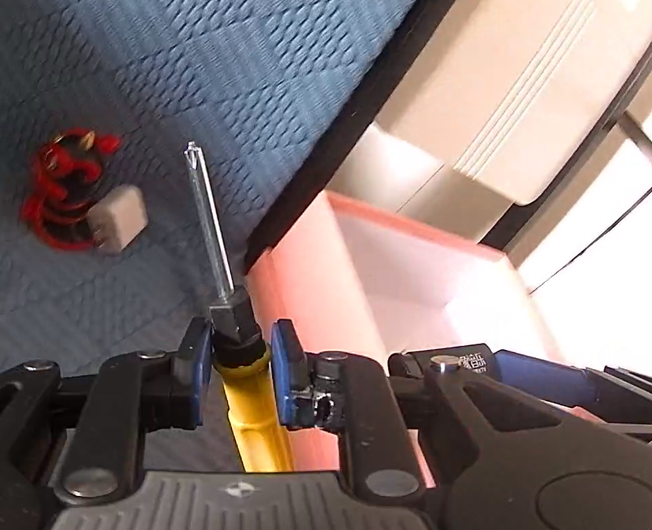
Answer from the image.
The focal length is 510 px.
How far are point (x=159, y=30) and point (x=278, y=54) from each other in m? Just the number.

0.096

Out of point (x=487, y=82) and point (x=159, y=30), which one is the farther away?

point (x=487, y=82)

What distance is point (x=467, y=40) from the camera at in m? Just the number.

0.415

Can you tell me which is farther away, point (x=149, y=481) or point (x=445, y=454)?

point (x=445, y=454)

Work out how far point (x=278, y=54) is from the camera's viewpoint. (in m) Just the number.

0.381

Along the viewing direction, how far away is point (x=170, y=281) in m? Just the number.

0.431

